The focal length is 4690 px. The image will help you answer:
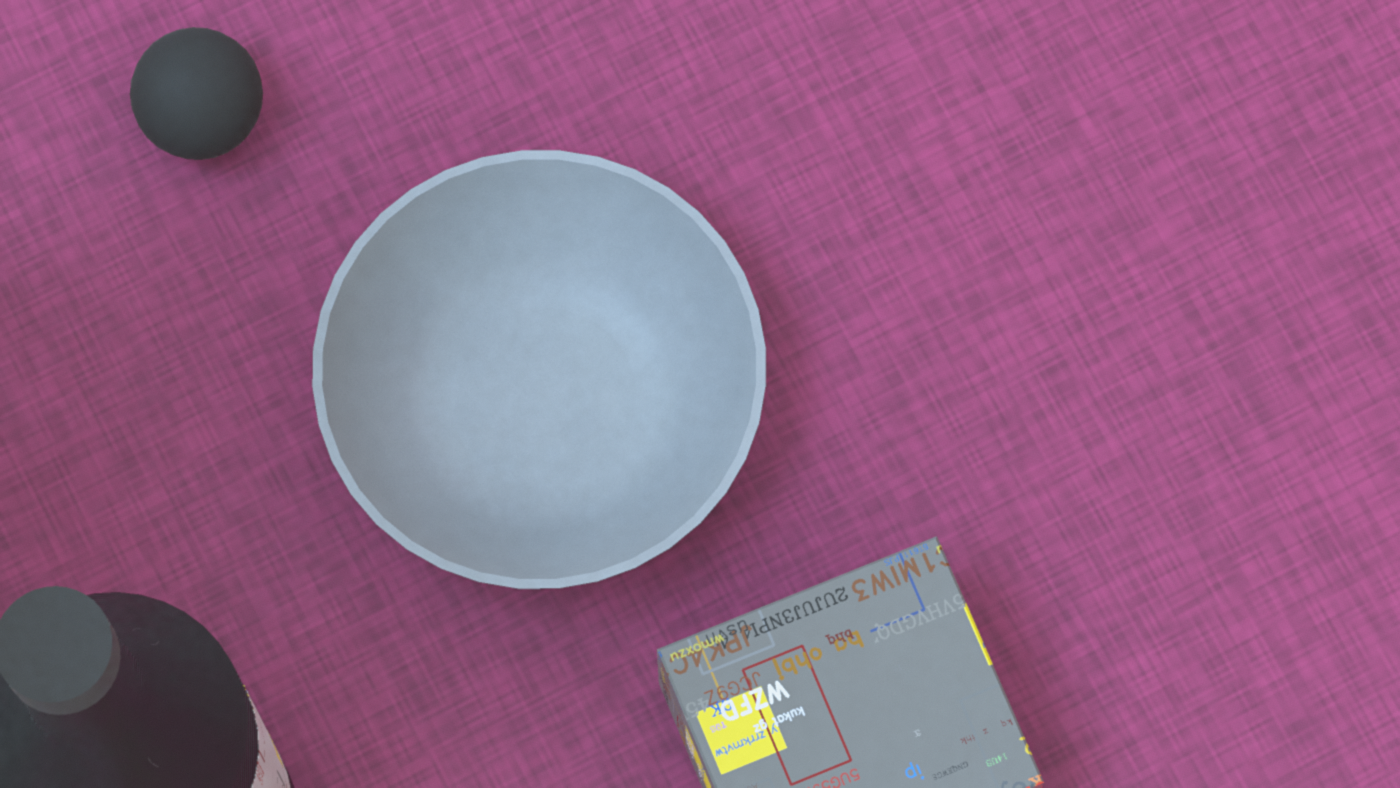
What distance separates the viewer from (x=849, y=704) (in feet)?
4.69

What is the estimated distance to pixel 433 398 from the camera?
4.947 feet

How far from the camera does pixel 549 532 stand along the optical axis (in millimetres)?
1490

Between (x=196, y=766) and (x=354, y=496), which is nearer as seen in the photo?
(x=196, y=766)

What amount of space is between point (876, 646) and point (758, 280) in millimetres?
148

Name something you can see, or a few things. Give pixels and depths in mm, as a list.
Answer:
- bowl (539, 369): 1511 mm

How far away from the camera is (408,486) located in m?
1.49

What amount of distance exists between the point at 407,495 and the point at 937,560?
6.77 inches

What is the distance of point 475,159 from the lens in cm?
153.3

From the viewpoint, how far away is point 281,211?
1.53 m

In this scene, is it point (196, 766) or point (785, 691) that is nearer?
point (196, 766)

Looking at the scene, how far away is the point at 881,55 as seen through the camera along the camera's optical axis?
1.54 metres

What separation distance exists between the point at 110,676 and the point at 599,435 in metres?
0.34

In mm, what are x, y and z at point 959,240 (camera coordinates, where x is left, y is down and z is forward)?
(-84, -50, 1525)

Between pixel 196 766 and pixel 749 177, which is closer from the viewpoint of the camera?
pixel 196 766

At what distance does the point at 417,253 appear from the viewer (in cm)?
150.0

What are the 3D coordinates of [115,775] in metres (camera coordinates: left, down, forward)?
(0.156, 0.102, 1.255)

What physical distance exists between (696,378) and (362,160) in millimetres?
135
